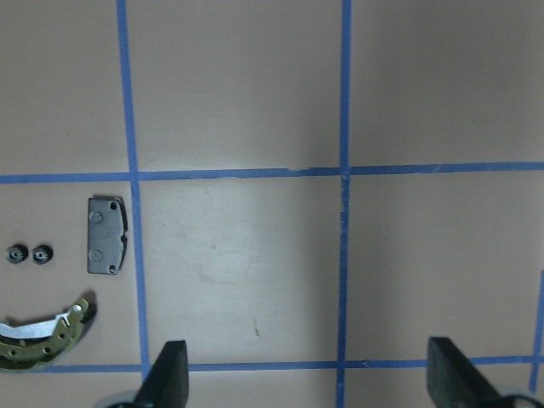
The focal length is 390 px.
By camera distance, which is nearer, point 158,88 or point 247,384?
point 158,88

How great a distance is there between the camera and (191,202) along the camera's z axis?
45.4 centimetres

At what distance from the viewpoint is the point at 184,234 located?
46.0 centimetres

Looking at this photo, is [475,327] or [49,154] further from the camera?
[475,327]

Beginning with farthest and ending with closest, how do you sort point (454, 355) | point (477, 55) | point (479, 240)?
point (479, 240) > point (477, 55) > point (454, 355)

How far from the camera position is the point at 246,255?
464 mm

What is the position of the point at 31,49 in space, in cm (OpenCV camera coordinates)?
(-26.5, -17.0, 42.7)

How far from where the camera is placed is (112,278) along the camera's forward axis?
0.469m

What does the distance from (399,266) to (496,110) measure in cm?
20.4

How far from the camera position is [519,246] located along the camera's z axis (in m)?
0.460

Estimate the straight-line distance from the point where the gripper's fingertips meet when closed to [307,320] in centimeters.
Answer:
32.8

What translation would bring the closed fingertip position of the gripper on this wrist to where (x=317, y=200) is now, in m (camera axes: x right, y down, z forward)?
(0.037, -0.064, 0.292)

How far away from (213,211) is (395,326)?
0.259 meters

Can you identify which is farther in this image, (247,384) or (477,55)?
(247,384)

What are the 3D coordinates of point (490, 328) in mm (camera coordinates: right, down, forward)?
(262, 149, 477)

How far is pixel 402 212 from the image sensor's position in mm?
454

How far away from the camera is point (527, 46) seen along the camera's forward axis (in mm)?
423

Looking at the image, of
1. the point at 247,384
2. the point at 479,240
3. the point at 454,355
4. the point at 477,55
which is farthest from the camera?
the point at 247,384

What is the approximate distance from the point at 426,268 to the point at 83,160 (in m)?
0.415

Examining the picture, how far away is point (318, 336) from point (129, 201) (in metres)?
0.276

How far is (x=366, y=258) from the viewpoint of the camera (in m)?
0.463

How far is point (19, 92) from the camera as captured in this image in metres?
0.434

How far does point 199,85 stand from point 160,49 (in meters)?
0.056

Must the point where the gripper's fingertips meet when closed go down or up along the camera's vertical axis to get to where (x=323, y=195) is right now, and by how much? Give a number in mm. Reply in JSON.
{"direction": "up", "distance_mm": 69}

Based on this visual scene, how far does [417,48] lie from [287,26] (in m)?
0.142

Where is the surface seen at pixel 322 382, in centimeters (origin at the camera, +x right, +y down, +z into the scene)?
(6.0, 22.0, 49.0)

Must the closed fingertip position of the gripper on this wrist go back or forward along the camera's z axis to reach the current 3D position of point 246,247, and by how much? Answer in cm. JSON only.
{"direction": "forward", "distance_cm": 30.2}
